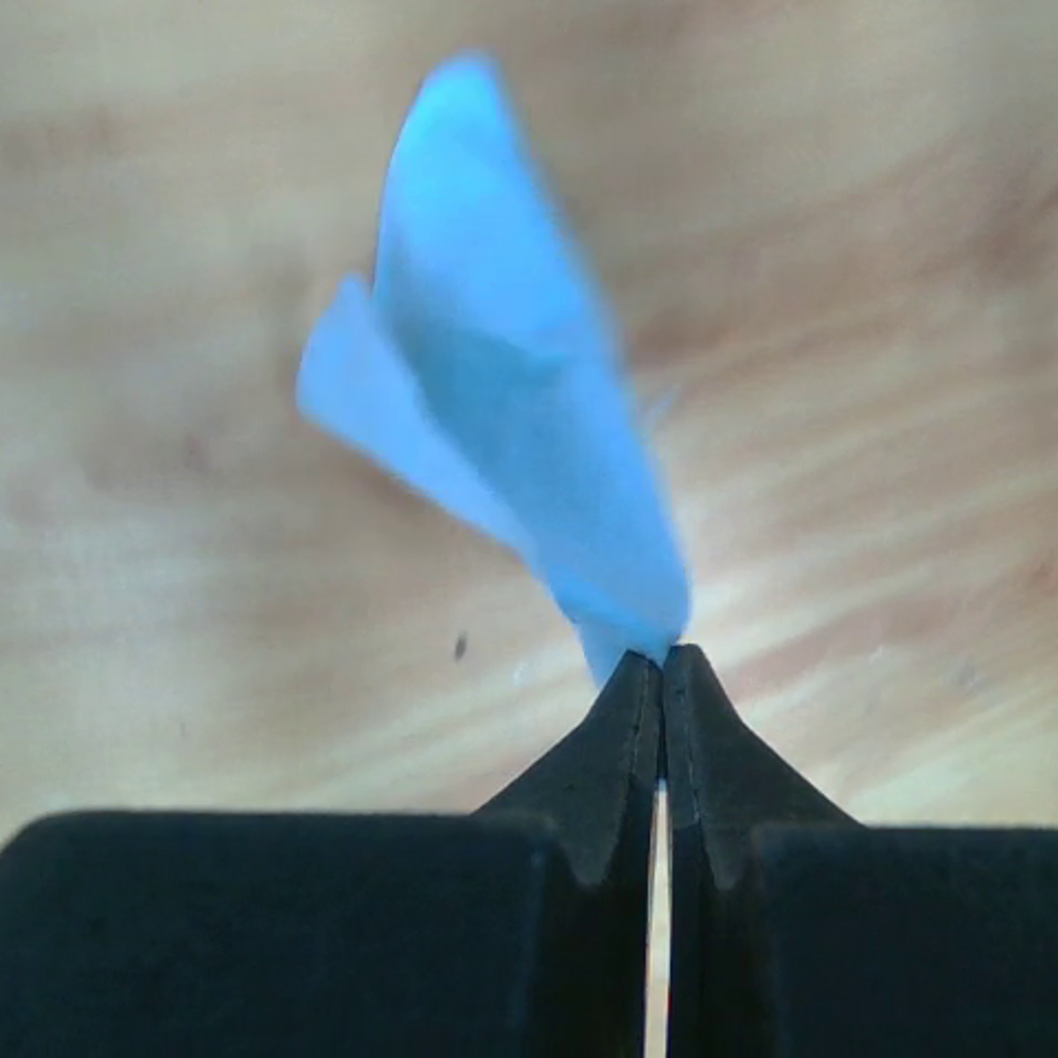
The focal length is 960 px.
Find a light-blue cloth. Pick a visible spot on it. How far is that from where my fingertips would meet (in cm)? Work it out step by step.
Where the fingertips would meet: at (667, 657), depth ≈ 14.9 cm
Light-blue cloth: at (463, 362), depth ≈ 22.7 cm
Forward = object depth - fingertip depth = 22.7 - 14.9 = 7.8 cm
Right of the fingertips ≈ -4.9 cm
Down from the fingertips ≈ -6.0 cm
Straight-line distance = √(forward² + right² + down²) = √(7.8² + (-4.9)² + (-6.0)²) = 11.0 cm
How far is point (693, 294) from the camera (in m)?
0.24
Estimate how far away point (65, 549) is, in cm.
20.9
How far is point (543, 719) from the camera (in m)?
0.26
